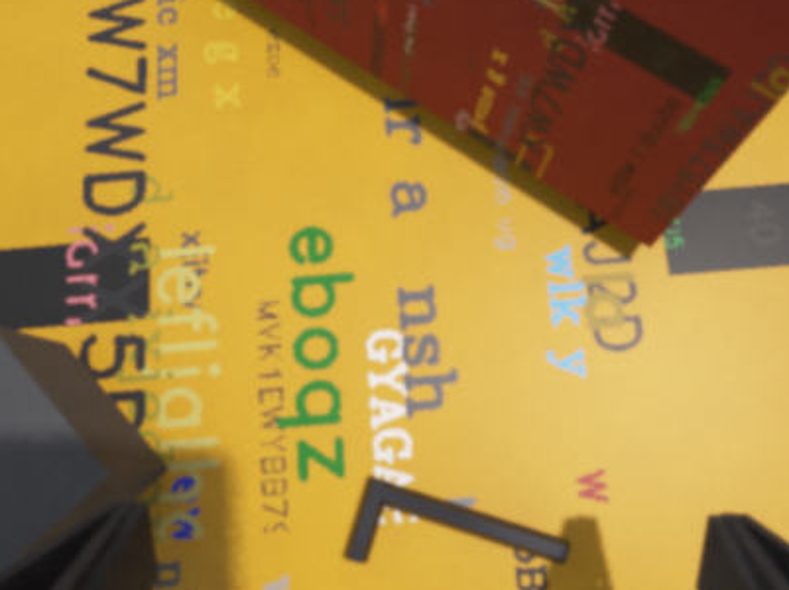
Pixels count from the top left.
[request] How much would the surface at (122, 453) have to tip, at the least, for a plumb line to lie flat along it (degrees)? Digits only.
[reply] 0
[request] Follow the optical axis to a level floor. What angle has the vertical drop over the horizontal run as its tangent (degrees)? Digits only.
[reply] 78
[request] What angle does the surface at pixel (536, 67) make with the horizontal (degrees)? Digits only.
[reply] 75
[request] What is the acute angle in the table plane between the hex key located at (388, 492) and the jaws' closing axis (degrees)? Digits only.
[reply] 16
